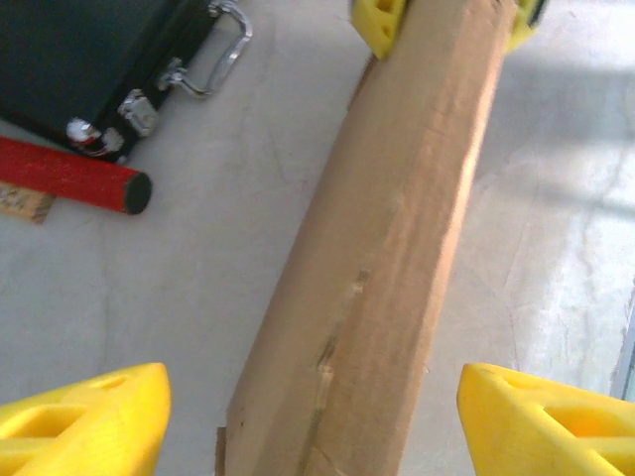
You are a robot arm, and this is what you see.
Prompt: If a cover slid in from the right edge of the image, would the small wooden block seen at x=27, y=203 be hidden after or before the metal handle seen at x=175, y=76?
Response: after

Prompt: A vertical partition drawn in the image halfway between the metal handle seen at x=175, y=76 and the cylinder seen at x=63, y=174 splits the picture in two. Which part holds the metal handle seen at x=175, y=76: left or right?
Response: right

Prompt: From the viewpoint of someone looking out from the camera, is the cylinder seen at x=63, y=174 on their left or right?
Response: left

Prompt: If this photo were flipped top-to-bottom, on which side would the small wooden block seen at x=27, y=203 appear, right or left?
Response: left

